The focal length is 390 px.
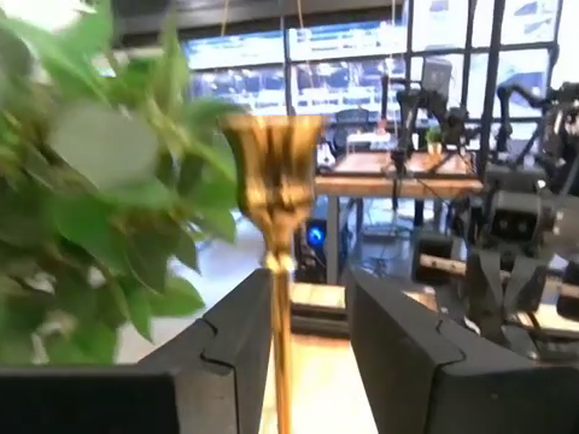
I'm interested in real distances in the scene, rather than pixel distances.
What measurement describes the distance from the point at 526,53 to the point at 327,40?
1.319 metres

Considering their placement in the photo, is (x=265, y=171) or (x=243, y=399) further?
(x=265, y=171)

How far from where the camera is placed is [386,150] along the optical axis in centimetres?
227.7

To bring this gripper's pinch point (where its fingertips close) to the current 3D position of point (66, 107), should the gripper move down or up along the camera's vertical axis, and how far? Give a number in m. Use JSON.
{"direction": "up", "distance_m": 0.058}

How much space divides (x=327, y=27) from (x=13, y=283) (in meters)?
3.109

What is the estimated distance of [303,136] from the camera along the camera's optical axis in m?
0.103

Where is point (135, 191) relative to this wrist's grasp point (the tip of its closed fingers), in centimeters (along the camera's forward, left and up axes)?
(3.2, 6.3, 3.0)

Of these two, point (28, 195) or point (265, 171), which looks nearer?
point (265, 171)

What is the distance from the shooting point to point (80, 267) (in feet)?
0.480

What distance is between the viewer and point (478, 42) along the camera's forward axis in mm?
2342

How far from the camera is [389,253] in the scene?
241.1cm

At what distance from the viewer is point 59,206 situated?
0.134 meters

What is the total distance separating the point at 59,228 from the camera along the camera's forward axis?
0.135m

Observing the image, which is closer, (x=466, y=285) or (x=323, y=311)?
(x=466, y=285)

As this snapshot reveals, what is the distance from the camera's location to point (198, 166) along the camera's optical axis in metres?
0.156

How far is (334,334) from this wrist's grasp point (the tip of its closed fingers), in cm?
58.6

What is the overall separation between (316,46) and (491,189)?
278.6 centimetres

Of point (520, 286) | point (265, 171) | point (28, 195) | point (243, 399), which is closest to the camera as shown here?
point (243, 399)

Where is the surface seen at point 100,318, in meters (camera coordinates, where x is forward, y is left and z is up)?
(0.153, 0.076, -0.041)

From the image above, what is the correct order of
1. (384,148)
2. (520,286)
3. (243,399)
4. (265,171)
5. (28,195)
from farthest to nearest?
1. (384,148)
2. (520,286)
3. (28,195)
4. (265,171)
5. (243,399)

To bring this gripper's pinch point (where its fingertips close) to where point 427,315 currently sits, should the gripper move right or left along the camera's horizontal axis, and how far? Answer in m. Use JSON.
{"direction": "right", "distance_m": 0.021}

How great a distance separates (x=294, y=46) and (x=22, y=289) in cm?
314.7

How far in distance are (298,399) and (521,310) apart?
29.7 cm

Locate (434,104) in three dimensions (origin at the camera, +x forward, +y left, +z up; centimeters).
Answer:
(185.9, -68.1, 52.9)

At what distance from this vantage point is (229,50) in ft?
10.312

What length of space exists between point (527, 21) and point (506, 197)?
8.968ft

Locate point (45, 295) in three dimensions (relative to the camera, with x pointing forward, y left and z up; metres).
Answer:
(0.146, 0.094, -0.030)
